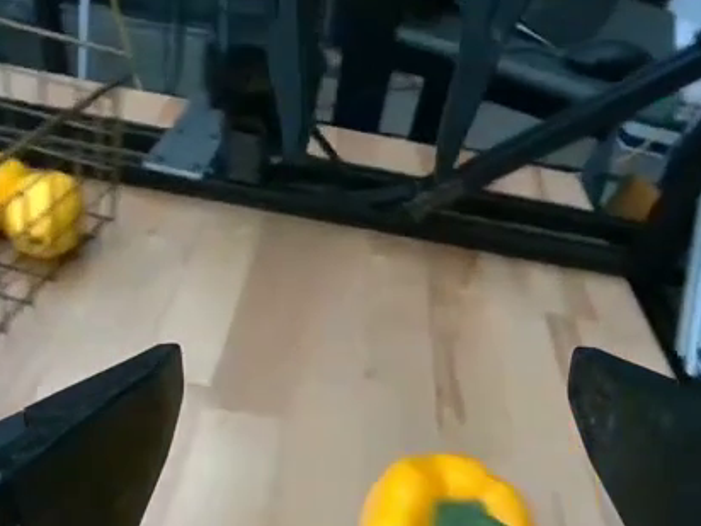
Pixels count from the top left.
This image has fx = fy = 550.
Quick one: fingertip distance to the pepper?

Approximately 136 mm

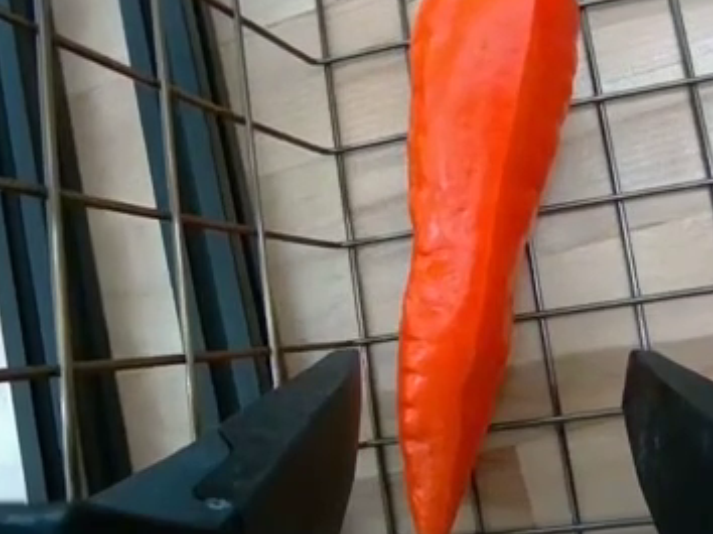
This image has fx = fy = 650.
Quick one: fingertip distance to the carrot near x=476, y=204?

Approximately 44 mm

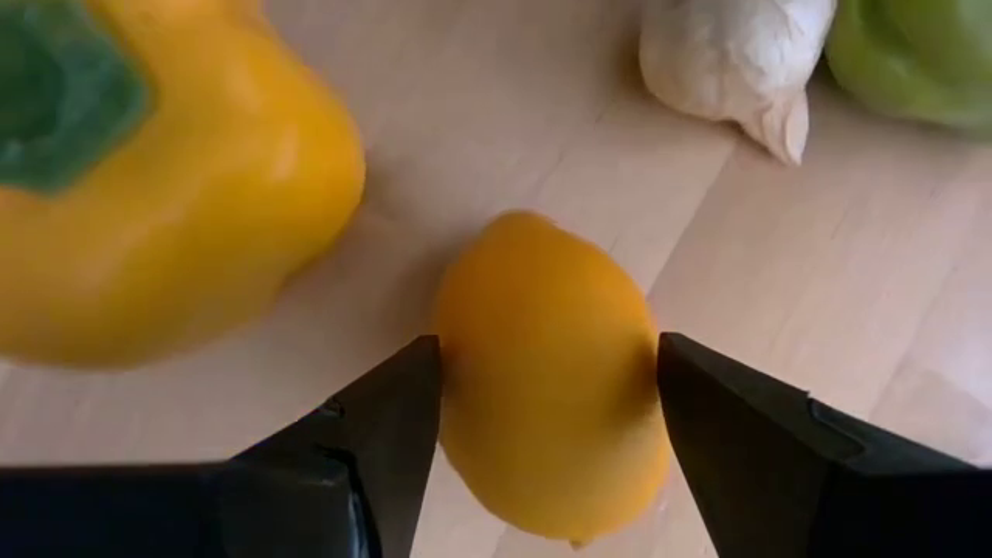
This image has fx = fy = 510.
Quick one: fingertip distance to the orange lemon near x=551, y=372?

Approximately 10 mm

